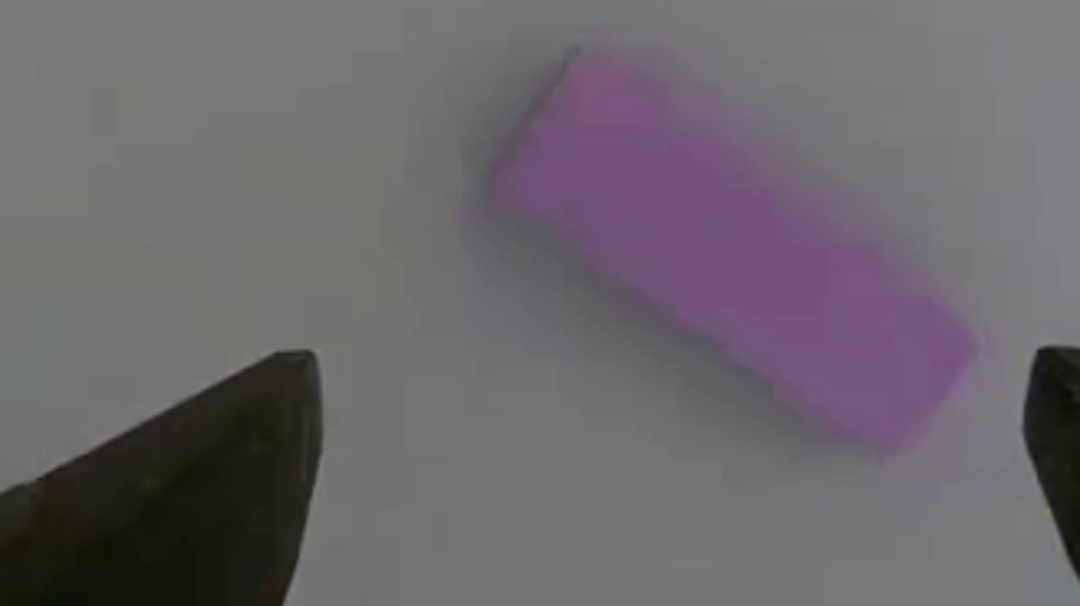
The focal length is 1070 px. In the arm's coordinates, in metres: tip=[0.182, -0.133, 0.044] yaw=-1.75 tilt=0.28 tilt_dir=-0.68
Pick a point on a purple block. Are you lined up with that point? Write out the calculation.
Purple block: at (732, 255)
Where the gripper would land: (594, 298)
Error right in the picture ≈ 0.019 m
Error up in the picture ≈ 0.007 m
Picture right, in the arm's axes = (cos(yaw), sin(yaw)) = (cos(-1.75), sin(-1.75)) = (-0.178, -0.984)
Picture up, in the arm's axes = (-sin(yaw), cos(yaw)) = (0.984, -0.178)
Move = error right × picture right + error up × picture up = 0.019 × (-0.178, -0.984) + 0.007 × (0.984, -0.178) = (0.004, -0.020) m
Target = tip + move = (0.182, -0.133) + (0.004, -0.020) = (0.186, -0.153) m
Length of the move = √(0.004² + (-0.020)²) = 0.02040 m
Lined up (within 0.02 m)? 0.02040 ≥ 0.02, so no
